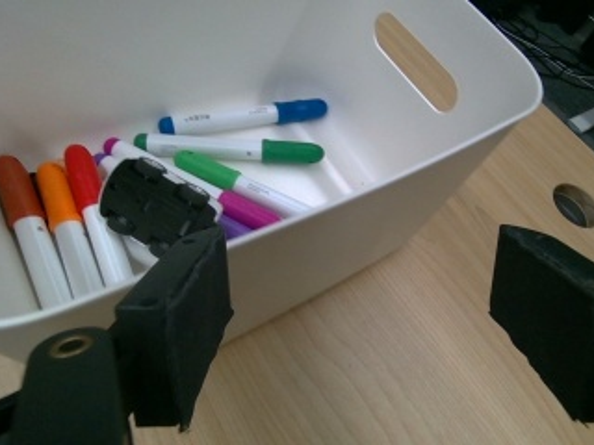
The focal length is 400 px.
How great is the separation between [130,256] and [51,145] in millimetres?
97

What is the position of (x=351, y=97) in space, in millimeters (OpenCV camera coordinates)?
(43, -98, 313)

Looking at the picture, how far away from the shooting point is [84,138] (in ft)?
0.917

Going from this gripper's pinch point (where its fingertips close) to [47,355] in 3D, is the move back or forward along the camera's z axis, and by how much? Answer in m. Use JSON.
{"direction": "back", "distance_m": 0.049}

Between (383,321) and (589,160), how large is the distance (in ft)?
0.999

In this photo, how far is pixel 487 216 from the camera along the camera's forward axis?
33.3cm

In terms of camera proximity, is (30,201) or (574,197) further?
(574,197)

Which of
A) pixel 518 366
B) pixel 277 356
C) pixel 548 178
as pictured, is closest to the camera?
pixel 277 356

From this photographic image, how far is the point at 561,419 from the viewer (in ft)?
0.840

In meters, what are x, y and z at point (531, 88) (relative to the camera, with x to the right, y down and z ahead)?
(0.114, -0.065, 0.187)

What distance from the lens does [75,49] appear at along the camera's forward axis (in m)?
0.232

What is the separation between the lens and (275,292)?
191mm

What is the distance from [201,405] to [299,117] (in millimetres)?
222

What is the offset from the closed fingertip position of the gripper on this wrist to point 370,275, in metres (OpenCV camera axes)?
(0.036, 0.031, 0.174)

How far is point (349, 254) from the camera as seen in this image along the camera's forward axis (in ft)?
0.681

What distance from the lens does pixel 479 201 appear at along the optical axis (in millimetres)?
340

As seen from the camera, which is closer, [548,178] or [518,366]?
[518,366]

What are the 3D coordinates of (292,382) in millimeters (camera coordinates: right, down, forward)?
(-2, 96, 241)

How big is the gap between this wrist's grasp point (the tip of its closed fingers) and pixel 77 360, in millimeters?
72

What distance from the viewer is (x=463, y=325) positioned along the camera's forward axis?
0.278m

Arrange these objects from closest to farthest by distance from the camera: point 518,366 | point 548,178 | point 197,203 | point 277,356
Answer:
point 197,203 < point 277,356 < point 518,366 < point 548,178

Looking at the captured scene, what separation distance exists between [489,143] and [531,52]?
1.873 m

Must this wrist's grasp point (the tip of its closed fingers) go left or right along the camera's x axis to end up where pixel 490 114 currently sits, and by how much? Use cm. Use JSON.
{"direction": "right", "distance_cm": 9.1}

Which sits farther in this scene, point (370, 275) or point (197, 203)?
point (370, 275)

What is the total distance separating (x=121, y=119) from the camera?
0.285 metres

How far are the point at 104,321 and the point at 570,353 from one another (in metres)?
0.098

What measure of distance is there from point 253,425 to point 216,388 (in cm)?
2.9
